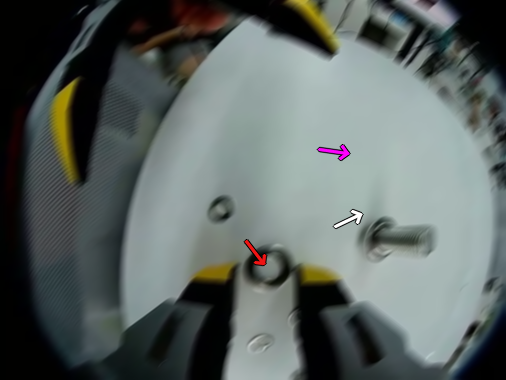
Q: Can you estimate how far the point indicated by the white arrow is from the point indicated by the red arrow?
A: Roughly 95 millimetres in a straight line.
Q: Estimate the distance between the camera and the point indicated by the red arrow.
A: Roughly 126 millimetres.
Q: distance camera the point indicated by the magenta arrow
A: Close to 142 millimetres.
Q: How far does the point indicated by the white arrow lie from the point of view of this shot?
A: Roughly 130 millimetres.
